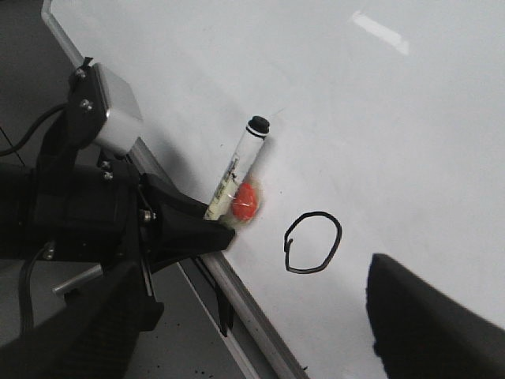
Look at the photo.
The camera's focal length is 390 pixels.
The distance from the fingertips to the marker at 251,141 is 0.151 metres.
